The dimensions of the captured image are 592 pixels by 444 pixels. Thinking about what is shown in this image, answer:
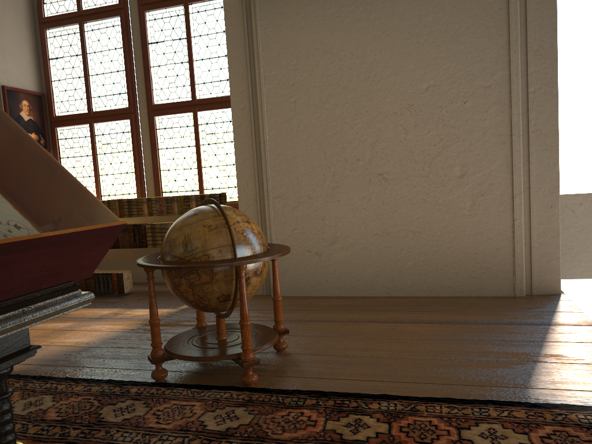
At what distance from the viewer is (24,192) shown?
5.26 ft

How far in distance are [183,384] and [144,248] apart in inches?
199

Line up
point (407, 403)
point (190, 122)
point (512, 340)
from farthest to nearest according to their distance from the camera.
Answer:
1. point (190, 122)
2. point (512, 340)
3. point (407, 403)

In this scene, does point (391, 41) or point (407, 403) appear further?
point (391, 41)

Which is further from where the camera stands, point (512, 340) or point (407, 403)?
point (512, 340)

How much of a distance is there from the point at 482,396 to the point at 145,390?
2.46 meters

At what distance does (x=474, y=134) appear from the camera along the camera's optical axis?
6075 millimetres

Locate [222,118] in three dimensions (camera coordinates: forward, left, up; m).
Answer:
(7.98, 1.14, 1.77)

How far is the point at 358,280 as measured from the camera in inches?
262

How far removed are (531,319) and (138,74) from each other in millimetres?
6785

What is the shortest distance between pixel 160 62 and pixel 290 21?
8.71 ft

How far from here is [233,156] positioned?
8.00 metres

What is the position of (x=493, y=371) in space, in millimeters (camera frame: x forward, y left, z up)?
(3908, -1505, -1061)

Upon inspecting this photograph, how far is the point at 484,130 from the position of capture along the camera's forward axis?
6.04 m

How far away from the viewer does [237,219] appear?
4.10m

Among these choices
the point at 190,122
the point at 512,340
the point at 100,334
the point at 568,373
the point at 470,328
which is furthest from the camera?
the point at 190,122

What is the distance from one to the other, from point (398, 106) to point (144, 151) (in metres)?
4.32

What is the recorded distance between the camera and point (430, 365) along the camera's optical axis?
4.11 m

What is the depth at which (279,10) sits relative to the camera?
6.55m

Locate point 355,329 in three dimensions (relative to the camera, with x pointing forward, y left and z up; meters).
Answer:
(5.23, -0.60, -0.99)

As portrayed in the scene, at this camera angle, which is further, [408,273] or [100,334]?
[408,273]

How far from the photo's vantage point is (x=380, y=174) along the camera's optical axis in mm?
6433

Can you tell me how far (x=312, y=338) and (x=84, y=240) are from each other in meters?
3.59
